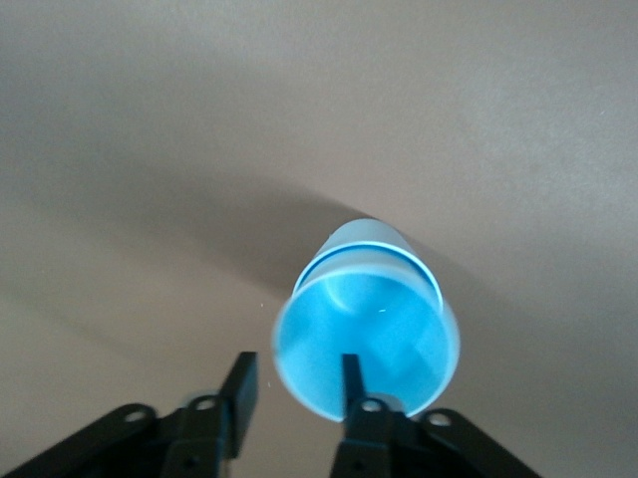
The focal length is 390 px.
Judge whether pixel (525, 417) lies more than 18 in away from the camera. No
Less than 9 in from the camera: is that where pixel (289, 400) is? No
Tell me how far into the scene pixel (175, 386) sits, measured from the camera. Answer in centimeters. 32.8 cm or so.
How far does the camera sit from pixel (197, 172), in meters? It's 0.266 m away.
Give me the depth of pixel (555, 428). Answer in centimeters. I'd estimate 29.4 cm.
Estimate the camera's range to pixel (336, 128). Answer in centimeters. It's 24.5 cm away.
